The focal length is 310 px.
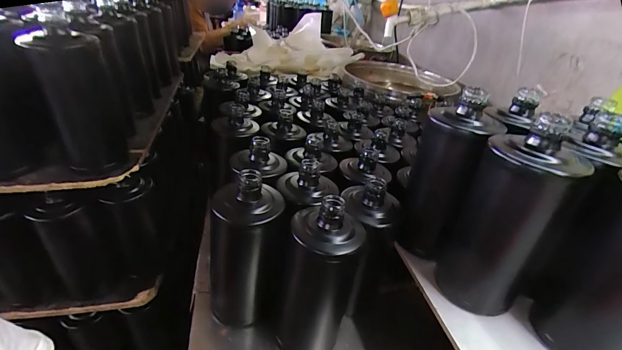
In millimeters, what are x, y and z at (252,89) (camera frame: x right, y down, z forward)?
(-125, -181, 668)

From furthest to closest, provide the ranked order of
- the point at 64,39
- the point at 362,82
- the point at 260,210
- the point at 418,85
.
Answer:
the point at 418,85
the point at 362,82
the point at 64,39
the point at 260,210

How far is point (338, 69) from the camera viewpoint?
941mm

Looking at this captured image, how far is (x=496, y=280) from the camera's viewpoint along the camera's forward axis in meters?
0.312

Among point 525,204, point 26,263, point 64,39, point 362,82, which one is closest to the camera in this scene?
point 525,204

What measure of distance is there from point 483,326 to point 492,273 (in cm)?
5.3

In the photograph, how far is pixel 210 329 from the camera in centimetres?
39.0

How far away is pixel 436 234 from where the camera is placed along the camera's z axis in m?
0.373

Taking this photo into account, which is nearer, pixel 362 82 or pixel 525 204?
pixel 525 204

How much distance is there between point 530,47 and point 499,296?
2.077ft

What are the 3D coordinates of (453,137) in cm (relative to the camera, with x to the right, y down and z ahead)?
(14.8, -3.9, 32.6)

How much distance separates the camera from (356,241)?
31.7 cm

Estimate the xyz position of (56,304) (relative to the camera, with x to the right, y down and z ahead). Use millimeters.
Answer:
(-390, 199, 482)

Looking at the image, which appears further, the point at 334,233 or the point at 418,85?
the point at 418,85

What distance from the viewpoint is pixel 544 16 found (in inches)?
26.85

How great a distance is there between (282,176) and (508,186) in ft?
0.815

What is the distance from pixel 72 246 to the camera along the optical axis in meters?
0.471

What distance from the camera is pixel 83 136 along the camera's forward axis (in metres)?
0.436

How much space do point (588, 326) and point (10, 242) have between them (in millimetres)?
683

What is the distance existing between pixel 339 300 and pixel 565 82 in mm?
643

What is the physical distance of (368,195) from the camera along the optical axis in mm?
367

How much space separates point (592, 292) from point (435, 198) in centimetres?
15.6

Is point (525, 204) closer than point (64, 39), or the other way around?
point (525, 204)
